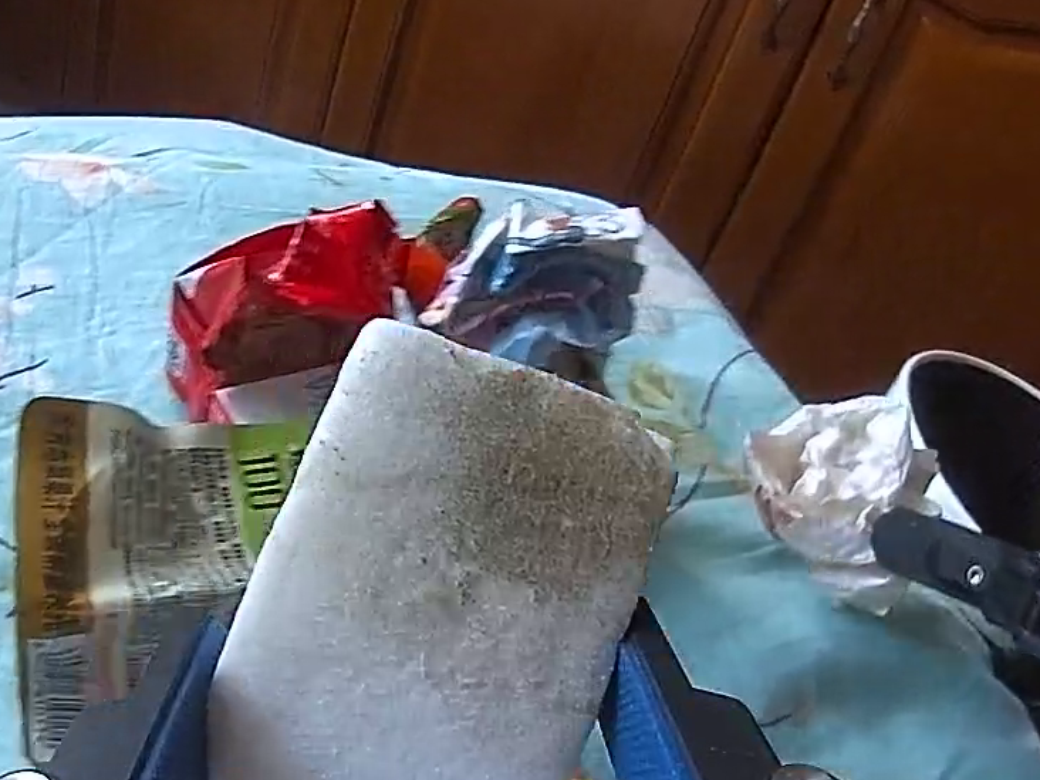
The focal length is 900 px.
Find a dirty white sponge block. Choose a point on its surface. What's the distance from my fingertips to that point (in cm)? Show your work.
Where the fingertips would meet: pixel (413, 625), depth ≈ 13.1 cm
Dirty white sponge block: pixel (435, 608), depth ≈ 10.9 cm
Ahead = object depth − fingertip depth = 10.9 − 13.1 = -2.2 cm
Right of the fingertips ≈ 0.3 cm
Down from the fingertips ≈ -0.8 cm
Total distance = √(ahead² + right² + down²) = √((-2.2)² + 0.3² + (-0.8)²) = 2.4 cm
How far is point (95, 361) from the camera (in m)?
0.296
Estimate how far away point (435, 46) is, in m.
0.853
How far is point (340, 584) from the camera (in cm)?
10.9
